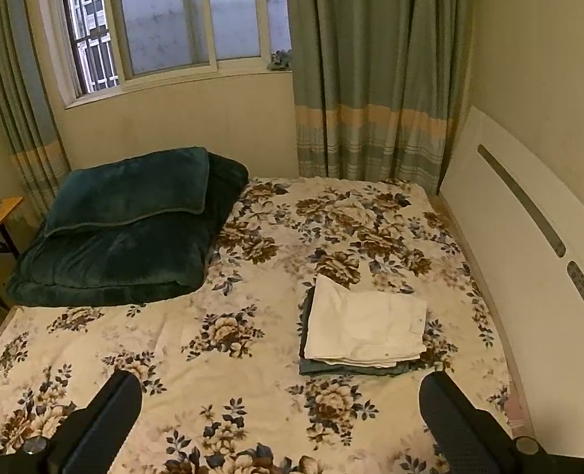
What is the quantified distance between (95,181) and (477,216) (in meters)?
1.583

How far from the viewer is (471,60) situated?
134.7cm

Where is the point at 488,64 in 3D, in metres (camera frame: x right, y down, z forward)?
(0.888, -0.809, 1.205)

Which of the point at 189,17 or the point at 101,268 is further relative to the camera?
the point at 189,17

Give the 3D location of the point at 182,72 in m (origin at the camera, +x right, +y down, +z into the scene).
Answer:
(-0.589, -0.929, 1.662)

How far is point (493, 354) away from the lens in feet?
2.781

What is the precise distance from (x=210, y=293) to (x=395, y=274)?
627 millimetres

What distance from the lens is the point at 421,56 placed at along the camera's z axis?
1324mm

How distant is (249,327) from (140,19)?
1799 mm

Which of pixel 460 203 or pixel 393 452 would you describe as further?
pixel 460 203

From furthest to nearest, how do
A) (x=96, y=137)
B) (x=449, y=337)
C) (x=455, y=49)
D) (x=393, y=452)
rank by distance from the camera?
(x=96, y=137)
(x=455, y=49)
(x=449, y=337)
(x=393, y=452)

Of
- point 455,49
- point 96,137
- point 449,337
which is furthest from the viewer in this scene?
point 96,137

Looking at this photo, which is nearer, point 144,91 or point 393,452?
point 393,452

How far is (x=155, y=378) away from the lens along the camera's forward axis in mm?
830

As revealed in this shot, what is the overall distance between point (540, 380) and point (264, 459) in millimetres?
782

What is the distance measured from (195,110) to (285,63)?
0.546 metres

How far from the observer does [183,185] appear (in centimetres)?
122.1

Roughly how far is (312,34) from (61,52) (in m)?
1.574

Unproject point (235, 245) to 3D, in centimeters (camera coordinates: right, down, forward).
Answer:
(-21.3, 3.0, 127.1)

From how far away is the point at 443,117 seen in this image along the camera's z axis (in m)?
1.459

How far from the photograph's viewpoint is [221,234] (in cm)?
132.6

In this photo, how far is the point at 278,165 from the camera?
6.142 feet

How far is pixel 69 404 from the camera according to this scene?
28.94 inches
